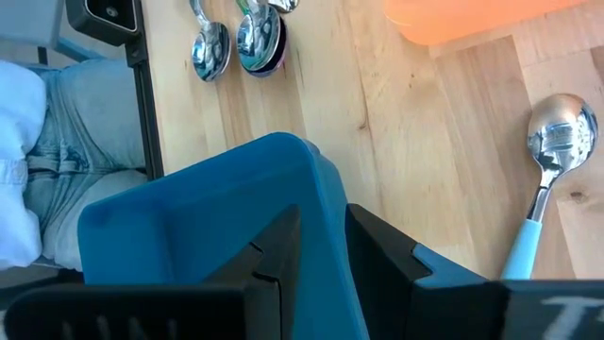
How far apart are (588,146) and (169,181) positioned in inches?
9.19

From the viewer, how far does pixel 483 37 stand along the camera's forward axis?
0.178 meters

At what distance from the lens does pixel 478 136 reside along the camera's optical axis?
0.585 ft

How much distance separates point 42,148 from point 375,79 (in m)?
0.643

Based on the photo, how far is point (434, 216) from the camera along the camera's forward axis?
18.7 cm

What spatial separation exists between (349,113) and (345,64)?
3.4cm

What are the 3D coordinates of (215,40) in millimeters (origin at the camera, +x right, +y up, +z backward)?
(-66, 99, -237)

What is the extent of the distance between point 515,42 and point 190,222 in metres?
0.262

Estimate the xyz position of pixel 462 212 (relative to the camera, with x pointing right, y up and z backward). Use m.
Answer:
(0.096, -0.026, -0.181)

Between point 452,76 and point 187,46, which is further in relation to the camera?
point 187,46

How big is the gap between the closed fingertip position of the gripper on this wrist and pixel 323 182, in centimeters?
4.4

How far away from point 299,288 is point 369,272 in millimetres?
151

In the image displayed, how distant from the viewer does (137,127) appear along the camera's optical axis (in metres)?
0.537

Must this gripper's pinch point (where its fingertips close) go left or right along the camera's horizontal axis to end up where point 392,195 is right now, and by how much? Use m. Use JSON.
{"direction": "right", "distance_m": 0.048}

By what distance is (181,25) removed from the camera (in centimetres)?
27.0

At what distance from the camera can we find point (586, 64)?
15.9 cm

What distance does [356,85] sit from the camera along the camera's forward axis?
0.208 metres

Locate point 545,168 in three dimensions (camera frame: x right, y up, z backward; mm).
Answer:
(130, 0, -162)

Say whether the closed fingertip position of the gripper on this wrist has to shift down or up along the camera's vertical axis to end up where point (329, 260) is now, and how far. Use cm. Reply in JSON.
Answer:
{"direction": "down", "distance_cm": 4.5}

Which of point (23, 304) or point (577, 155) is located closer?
point (23, 304)

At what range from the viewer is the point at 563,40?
0.535 ft

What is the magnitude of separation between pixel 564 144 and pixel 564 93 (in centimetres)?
2.9

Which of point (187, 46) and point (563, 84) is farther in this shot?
point (187, 46)

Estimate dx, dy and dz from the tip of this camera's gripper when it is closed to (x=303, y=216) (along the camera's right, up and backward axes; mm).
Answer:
(-9, -16, -111)

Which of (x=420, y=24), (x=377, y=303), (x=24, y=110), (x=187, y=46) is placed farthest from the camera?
(x=24, y=110)

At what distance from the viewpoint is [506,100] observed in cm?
17.3

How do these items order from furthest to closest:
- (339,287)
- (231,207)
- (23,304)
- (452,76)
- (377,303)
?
(231,207) > (339,287) > (452,76) > (377,303) > (23,304)
